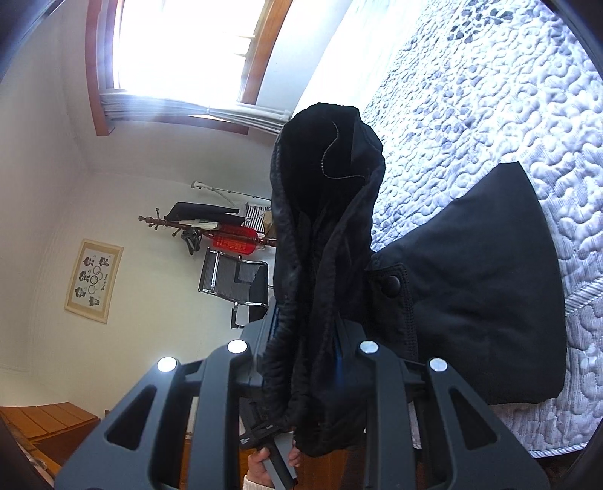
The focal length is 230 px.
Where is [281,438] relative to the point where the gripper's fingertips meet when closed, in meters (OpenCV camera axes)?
(-0.038, 0.303, 0.184)

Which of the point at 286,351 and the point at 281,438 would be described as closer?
the point at 286,351

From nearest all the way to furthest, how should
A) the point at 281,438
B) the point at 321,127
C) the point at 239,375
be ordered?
the point at 239,375, the point at 321,127, the point at 281,438

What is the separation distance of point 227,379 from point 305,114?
13.3 centimetres

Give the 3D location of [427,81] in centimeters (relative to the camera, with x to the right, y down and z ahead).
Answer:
(22.5, -30.0, 28.9)

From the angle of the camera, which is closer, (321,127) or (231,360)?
(231,360)

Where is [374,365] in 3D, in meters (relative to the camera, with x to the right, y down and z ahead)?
(0.024, 0.039, 0.068)

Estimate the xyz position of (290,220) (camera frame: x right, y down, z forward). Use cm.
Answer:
(-0.5, -1.2, 9.7)

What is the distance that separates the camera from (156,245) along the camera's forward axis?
173.8 cm

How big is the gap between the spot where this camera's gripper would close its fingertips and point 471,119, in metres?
0.32

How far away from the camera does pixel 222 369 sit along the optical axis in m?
0.07

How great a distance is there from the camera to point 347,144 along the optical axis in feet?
0.41

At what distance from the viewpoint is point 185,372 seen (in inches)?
2.67

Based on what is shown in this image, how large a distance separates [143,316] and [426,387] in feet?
6.76

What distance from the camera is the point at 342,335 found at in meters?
0.09

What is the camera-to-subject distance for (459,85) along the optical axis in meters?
0.22

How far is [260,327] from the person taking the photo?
93 millimetres

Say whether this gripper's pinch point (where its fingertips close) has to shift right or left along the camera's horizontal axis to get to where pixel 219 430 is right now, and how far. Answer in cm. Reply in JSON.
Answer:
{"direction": "left", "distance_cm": 2.2}

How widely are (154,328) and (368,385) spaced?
2.03 metres

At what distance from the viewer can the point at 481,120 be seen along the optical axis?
0.20 metres

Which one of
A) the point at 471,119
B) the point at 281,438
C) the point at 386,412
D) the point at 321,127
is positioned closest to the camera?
the point at 386,412

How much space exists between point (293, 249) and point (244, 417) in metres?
0.36

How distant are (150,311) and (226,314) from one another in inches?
26.62

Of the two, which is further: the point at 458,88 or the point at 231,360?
the point at 458,88

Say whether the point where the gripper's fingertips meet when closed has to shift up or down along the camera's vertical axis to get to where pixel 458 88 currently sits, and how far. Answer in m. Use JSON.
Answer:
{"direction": "up", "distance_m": 0.279}

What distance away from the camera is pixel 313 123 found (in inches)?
4.70

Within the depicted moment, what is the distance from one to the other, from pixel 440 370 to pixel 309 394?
49mm
